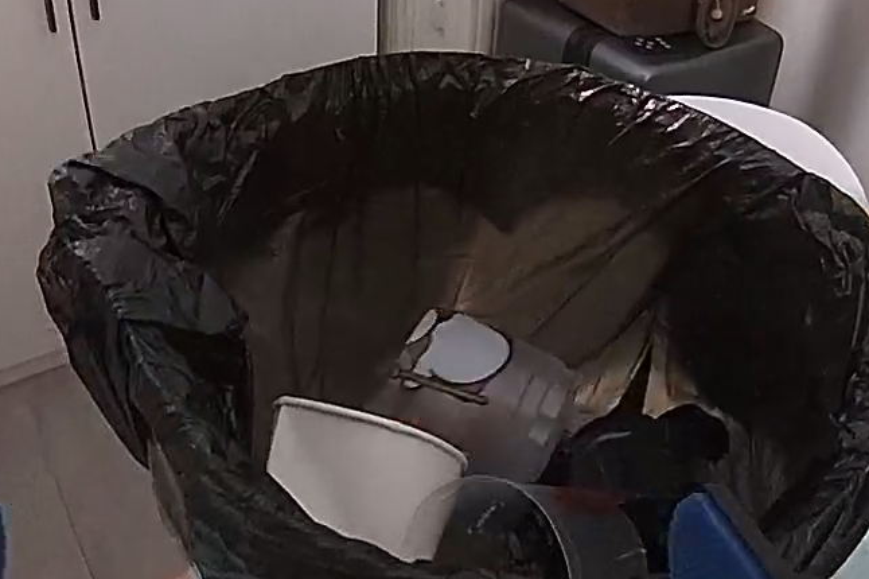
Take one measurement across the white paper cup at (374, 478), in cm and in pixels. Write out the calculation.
True span ≈ 7.2 cm
Endpoints: (272, 439), (449, 508)
Span in pixels = sqrt((449 - 272)^2 + (508 - 439)^2) = 190 px
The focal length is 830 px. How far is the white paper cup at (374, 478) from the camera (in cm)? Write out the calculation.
Distance from the camera = focal length * true span / span in pixels = 830 * 7.2 / 190 = 31.5 cm
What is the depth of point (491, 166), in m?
0.351
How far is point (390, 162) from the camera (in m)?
0.342
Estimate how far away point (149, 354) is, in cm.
19.9
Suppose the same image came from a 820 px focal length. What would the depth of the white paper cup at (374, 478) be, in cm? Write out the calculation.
Distance from the camera = focal length * true span / span in pixels = 820 * 7.2 / 190 = 31.1 cm
